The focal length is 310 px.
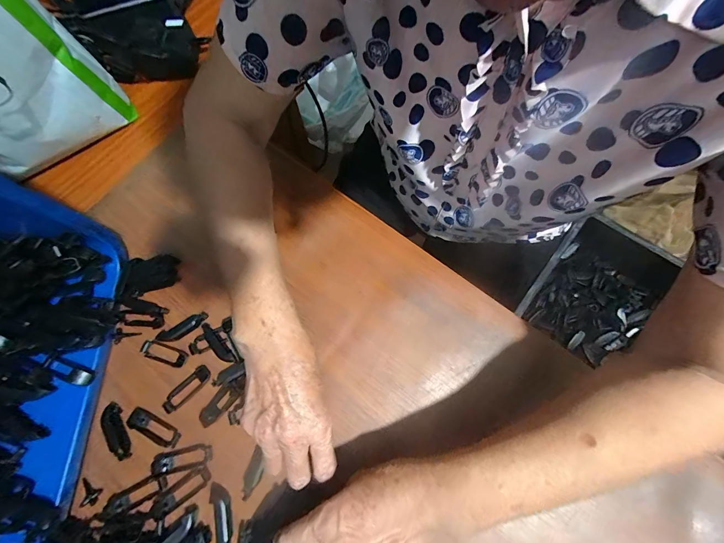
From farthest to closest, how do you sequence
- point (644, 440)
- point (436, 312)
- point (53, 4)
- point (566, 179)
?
point (53, 4)
point (436, 312)
point (566, 179)
point (644, 440)

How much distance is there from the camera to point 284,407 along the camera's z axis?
250 millimetres

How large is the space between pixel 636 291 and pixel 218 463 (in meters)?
0.927

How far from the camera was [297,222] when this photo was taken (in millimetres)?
388

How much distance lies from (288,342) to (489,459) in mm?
175

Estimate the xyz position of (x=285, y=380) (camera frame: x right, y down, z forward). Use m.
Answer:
(-0.062, 0.088, 0.253)

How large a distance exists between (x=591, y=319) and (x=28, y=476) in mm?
941

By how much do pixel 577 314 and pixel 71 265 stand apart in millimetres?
895

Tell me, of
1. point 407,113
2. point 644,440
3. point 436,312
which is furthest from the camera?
point 436,312

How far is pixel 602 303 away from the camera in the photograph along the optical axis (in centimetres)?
72.4

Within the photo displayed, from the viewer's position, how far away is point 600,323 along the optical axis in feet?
2.312

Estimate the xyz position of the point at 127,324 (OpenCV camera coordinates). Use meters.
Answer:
(-0.270, 0.061, 0.358)

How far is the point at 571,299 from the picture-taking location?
731 mm

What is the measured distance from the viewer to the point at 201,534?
0.289 metres

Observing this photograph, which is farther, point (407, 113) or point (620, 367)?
point (407, 113)

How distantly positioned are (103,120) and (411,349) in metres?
0.517

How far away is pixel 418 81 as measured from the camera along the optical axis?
0.893 ft

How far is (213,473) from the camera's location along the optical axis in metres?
0.310

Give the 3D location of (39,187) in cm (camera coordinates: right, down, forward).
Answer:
(-44.8, -11.7, 43.2)

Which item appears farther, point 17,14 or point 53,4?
point 53,4

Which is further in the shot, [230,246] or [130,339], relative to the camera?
[130,339]

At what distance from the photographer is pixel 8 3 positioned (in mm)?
296

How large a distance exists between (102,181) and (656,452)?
636 millimetres
